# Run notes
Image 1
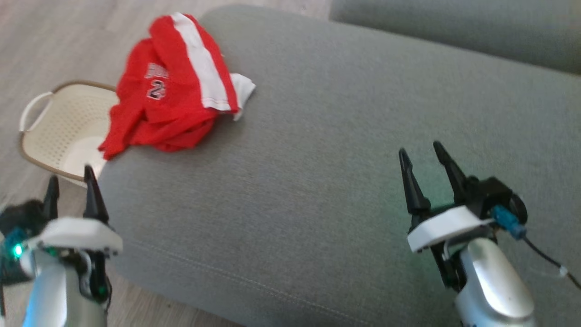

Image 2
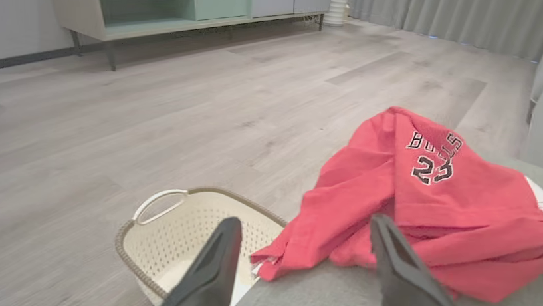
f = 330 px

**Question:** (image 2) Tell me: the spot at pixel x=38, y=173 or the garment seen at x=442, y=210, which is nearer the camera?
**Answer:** garment seen at x=442, y=210

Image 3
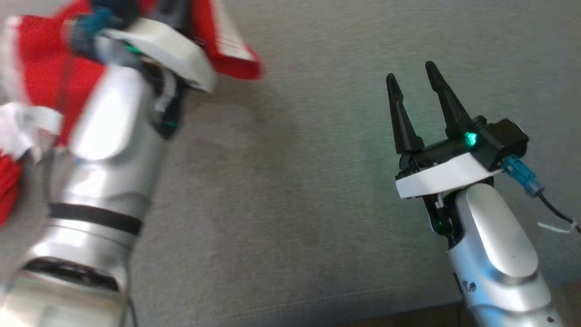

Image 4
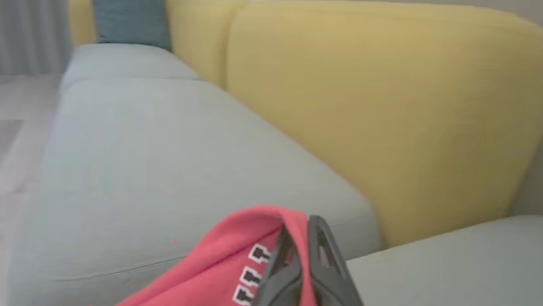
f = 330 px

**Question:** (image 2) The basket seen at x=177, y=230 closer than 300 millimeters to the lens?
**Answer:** nope

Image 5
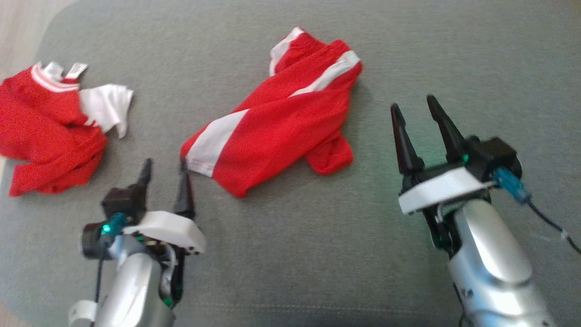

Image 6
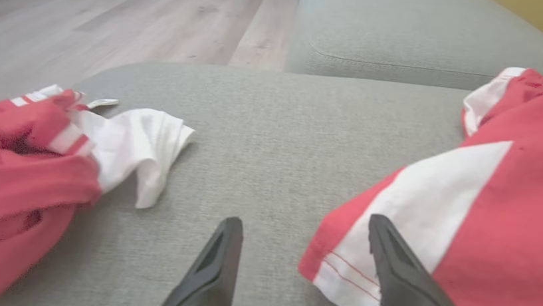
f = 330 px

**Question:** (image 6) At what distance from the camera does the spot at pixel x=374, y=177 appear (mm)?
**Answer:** 209

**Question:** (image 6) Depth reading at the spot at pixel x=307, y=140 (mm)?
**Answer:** 244

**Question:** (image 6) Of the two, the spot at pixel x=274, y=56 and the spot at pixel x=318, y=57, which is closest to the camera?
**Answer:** spot at pixel x=318, y=57

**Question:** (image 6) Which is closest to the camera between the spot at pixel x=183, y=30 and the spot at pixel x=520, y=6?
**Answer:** spot at pixel x=520, y=6

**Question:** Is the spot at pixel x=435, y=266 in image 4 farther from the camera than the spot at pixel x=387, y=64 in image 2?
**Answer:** nope

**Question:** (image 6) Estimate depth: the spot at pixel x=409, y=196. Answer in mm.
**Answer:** 136

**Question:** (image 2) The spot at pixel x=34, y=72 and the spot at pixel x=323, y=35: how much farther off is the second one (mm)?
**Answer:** 1230

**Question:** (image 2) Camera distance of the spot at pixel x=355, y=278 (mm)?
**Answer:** 233

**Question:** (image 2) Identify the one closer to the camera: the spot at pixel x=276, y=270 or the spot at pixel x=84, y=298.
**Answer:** spot at pixel x=276, y=270

